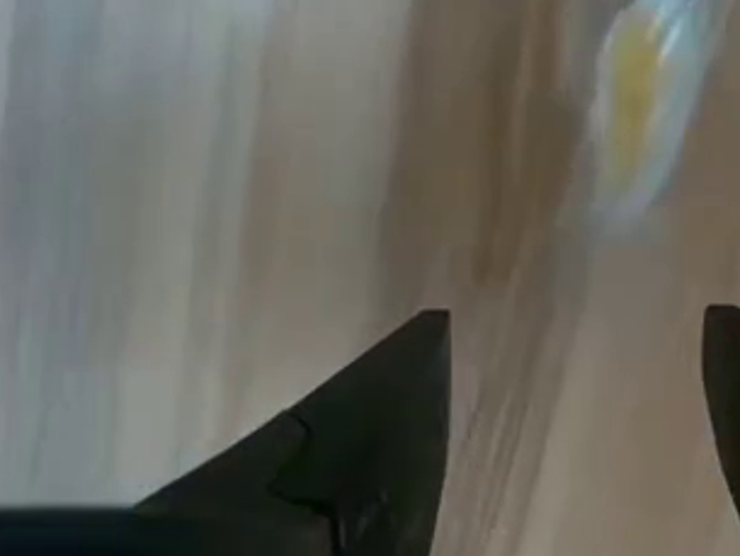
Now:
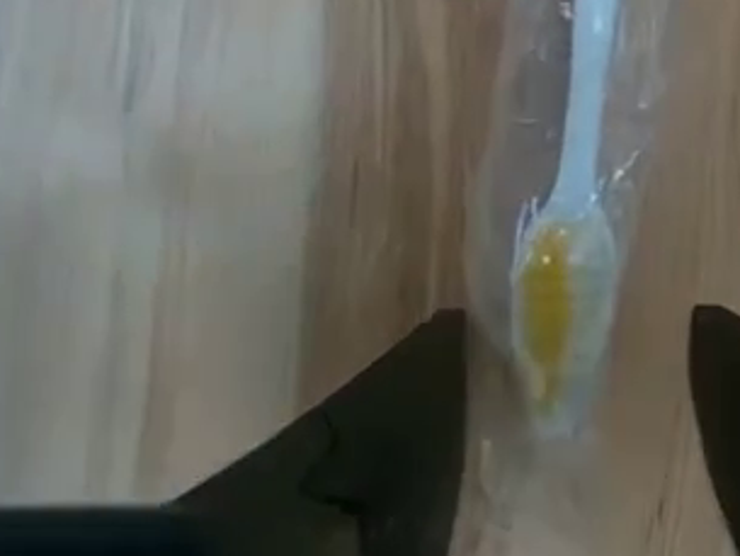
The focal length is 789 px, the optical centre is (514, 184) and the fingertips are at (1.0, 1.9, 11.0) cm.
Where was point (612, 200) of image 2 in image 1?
[699, 1]
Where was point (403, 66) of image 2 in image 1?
out of view
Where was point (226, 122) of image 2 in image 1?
out of view
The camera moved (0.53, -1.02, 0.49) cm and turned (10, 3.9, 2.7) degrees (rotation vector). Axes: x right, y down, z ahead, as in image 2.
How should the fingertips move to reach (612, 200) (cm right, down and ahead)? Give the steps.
In image 1: (699, 1)
Lens distortion: small
With the camera's turn undone = (699, 1) rotated by (-10, -3.9, -2.7) degrees = (634, 136)
Shift in y = 136 - 200 = -64 px
Pixels from centre = 136 - 184 = -48 px
Depth = (focal length · move down - pixels from centre · move ahead) / shift = (789 · (-1.02) - (-48) · 0.49) / (-64) = (-804.78 - (-23.52)) / (-64) = -781.26 / (-64) = 12.2 cm
Right of the camera = (x - centre x) · depth / focal length = (612 - 514) · 12.2 / 789 = 1.5 cm
Down from the camera = (y - centre y) · depth / focal length = (200 - 184) · 12.2 / 789 = 0.2 cm
From the fingertips = (right, down, depth) - fingertips = (1.5, 0.2, 12.2) - (1.0, 1.9, 11.0) = (0.5, -1.7, 1.2) cm
If I closed now, would that point be between the fingertips? no
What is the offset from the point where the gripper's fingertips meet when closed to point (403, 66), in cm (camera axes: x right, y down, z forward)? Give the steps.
In image 1: out of view, so can't triangulate
Estimated depth ≈ 11.1 cm
Right of the camera = (x - centre x) · depth / focal length = (403 - 514) · 11.1 / 789 = -1.6 cm
Down from the camera = (y - centre y) · depth / focal length = (66 - 184) · 11.1 / 789 = -1.7 cm
From the fingertips = (right, down, depth) - fingertips = (-1.6, -1.7, 11.1) - (1.0, 1.9, 11.0) = (-2.6, -3.6, 0.1) cm
If I closed now, would that point be between the fingertips? no
